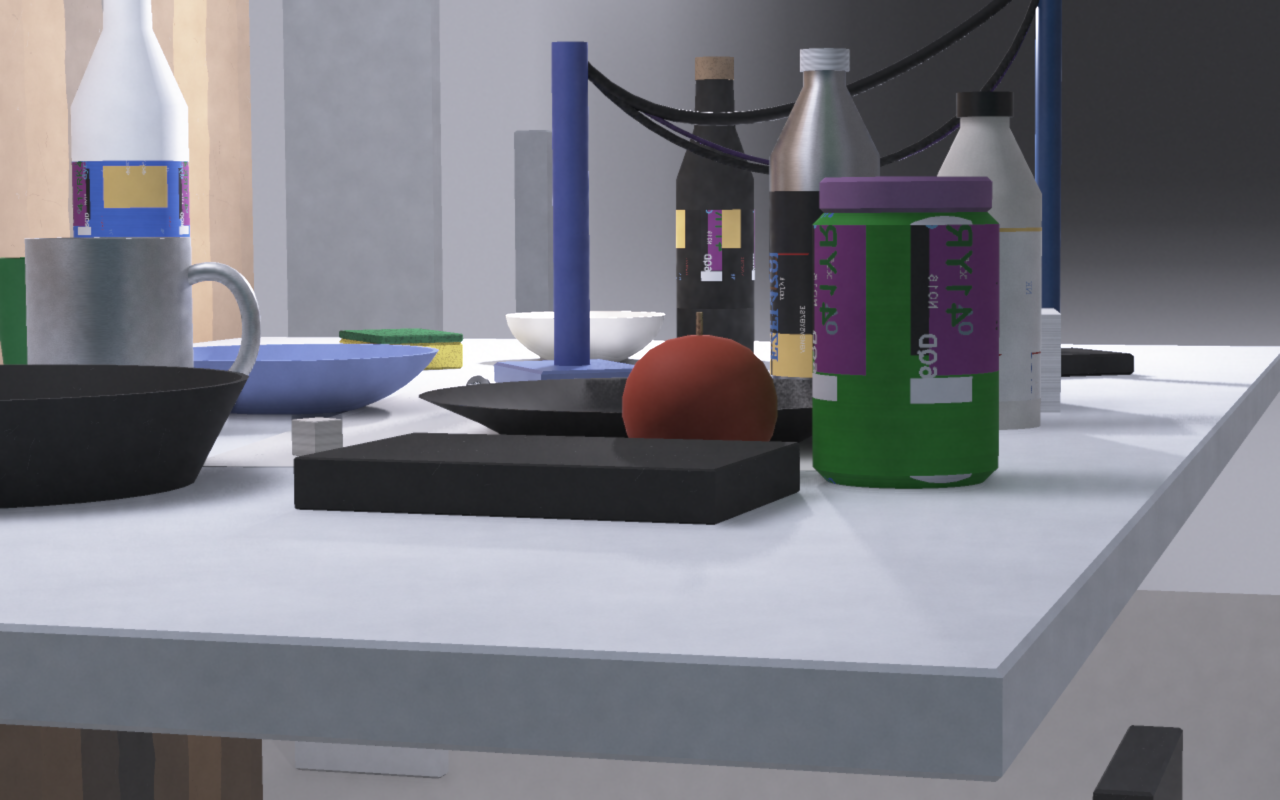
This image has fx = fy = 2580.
(1) I'm trying to figure out if the bowl at (318, 377) or the jar at (905, 332) is closer to the camera. Which?
Solution: the jar
(2) Tell me how far into the scene the box at (550, 477) sits, measured from the camera. Answer in feet.
Solution: roughly 3.2ft
(3) So how far away from us is the point at (897, 430) in this picture in feet?
Solution: roughly 3.5ft
(4) Which is at less depth: the point at (567, 43) or the point at (107, 369)?
Solution: the point at (107, 369)
